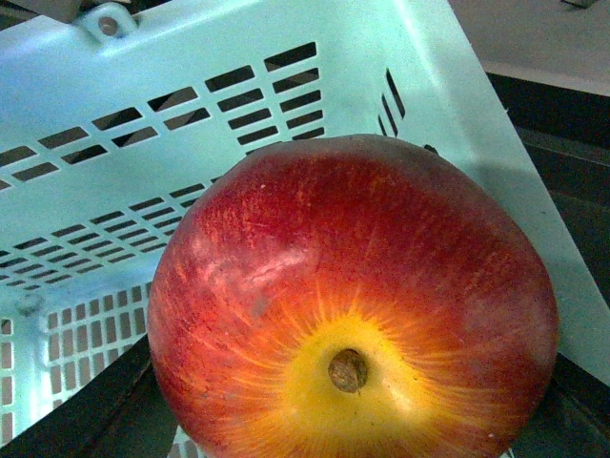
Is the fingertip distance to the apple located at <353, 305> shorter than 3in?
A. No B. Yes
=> B. Yes
